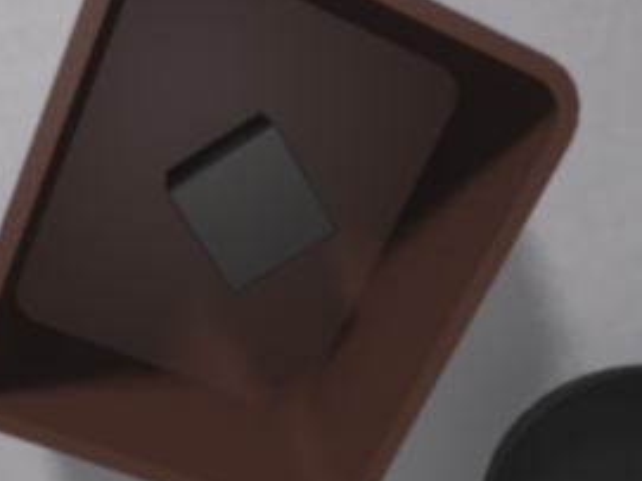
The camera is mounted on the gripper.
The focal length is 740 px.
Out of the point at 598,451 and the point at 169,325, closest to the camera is the point at 169,325.
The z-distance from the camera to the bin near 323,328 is 34 centimetres.
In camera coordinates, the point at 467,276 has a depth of 26 centimetres.
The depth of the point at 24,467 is 33 centimetres.
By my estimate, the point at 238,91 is 30 centimetres from the camera.
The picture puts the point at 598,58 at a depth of 33 centimetres.
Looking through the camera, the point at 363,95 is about 31 centimetres away.
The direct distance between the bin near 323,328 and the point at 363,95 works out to 10 centimetres.
